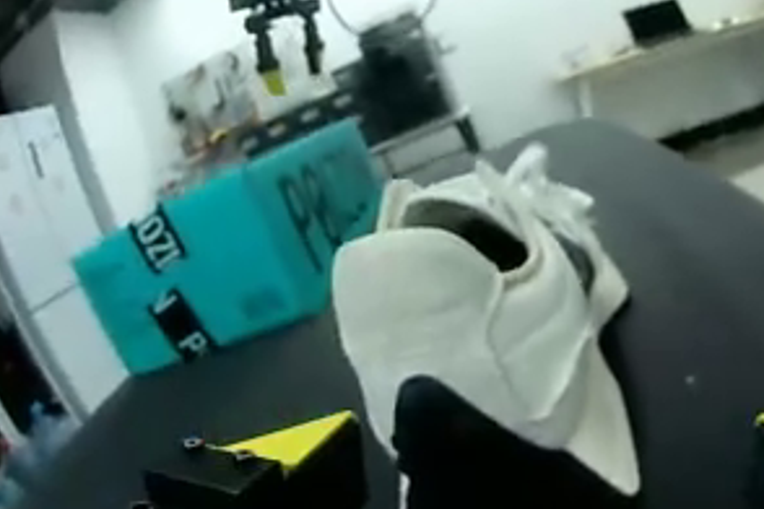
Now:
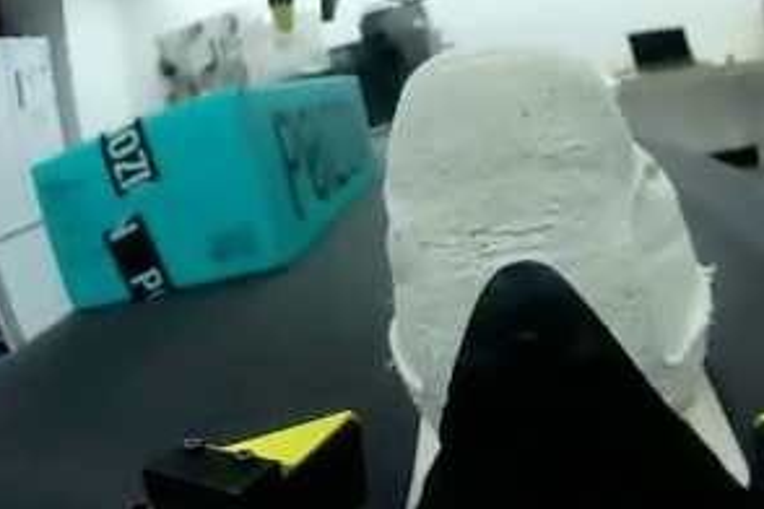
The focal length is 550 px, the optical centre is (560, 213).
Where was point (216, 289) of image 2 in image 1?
[254, 343]
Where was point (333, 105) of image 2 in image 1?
[335, 153]
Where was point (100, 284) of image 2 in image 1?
[151, 351]
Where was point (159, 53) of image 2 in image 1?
[167, 100]
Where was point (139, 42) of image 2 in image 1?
[145, 93]
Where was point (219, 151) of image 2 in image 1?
[236, 225]
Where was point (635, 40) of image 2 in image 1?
[630, 16]
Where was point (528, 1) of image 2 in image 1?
out of view
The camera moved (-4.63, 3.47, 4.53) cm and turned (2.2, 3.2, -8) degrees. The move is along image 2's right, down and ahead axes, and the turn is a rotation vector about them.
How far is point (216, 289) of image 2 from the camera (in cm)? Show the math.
Same point in image 1: (254, 343)
Lens distortion: too large to triangulate
Estimated depth: about 39.7 cm
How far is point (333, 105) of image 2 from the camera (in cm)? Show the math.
Same point in image 1: (335, 153)
Lens distortion: too large to triangulate
Estimated depth: about 61.8 cm
